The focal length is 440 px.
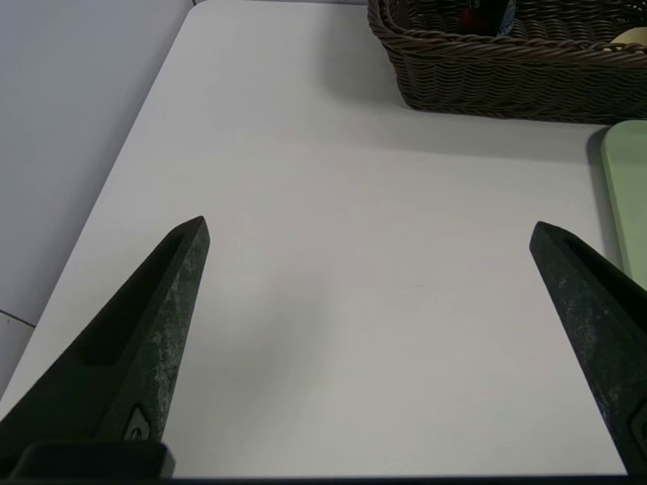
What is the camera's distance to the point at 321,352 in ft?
0.986

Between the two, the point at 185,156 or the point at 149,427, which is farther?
the point at 185,156

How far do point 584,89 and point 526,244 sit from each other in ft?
0.435

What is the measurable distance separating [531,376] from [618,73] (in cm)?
22.5

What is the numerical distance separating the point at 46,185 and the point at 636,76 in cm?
45.1

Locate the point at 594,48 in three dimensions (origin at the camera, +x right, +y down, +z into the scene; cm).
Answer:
(18.7, -13.4, 29.2)

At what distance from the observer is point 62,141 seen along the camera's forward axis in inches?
13.83

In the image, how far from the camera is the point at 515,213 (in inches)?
13.57

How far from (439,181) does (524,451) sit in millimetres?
210

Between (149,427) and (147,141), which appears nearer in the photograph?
(149,427)

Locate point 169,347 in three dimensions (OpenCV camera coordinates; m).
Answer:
(-0.032, 0.022, 0.091)

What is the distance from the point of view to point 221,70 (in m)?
0.455

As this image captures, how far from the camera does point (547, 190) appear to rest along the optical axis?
0.354 m

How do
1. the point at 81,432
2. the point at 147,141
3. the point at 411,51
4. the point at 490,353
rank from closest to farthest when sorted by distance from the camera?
1. the point at 81,432
2. the point at 490,353
3. the point at 411,51
4. the point at 147,141

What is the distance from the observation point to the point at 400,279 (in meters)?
0.324

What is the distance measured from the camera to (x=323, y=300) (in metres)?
0.319

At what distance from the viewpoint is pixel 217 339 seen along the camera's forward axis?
12.21 inches

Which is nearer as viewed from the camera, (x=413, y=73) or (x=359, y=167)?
(x=413, y=73)

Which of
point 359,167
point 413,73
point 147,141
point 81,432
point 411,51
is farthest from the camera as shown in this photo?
point 147,141

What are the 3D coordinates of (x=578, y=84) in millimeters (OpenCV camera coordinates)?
(200, -124, 333)

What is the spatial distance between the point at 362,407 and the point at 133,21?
0.408 meters

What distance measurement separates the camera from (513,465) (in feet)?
0.844

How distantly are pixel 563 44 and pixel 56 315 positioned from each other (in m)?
0.414
